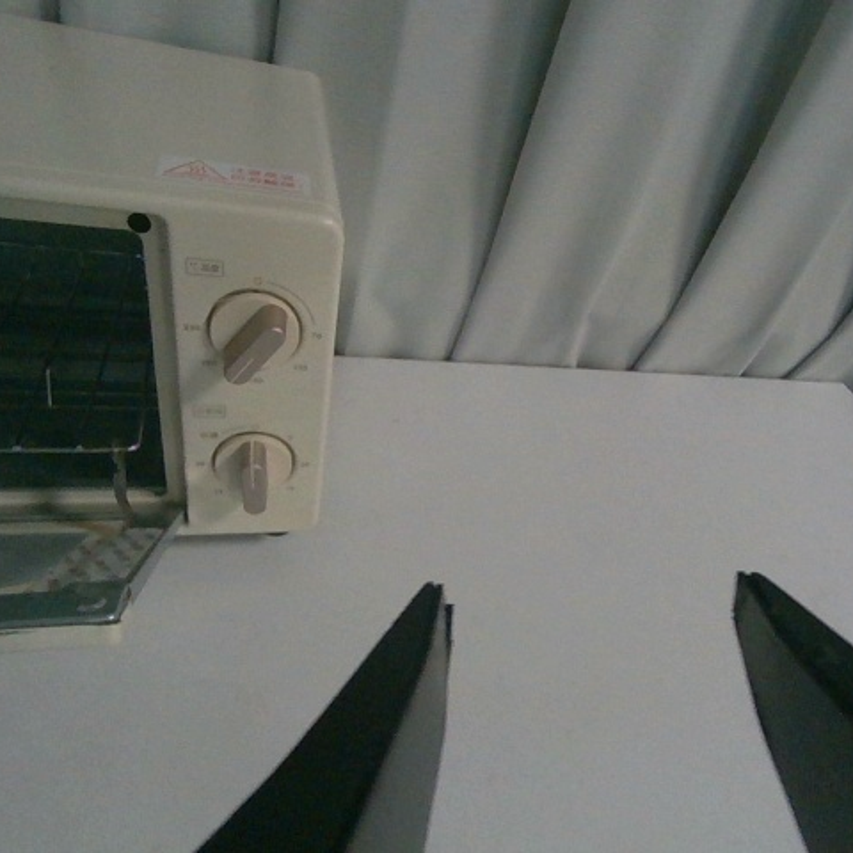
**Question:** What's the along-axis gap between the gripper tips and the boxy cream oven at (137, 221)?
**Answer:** 18.1 cm.

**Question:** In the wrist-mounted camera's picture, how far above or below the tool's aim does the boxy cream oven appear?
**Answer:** Up by 1.0 cm.

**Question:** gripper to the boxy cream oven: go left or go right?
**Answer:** Left.

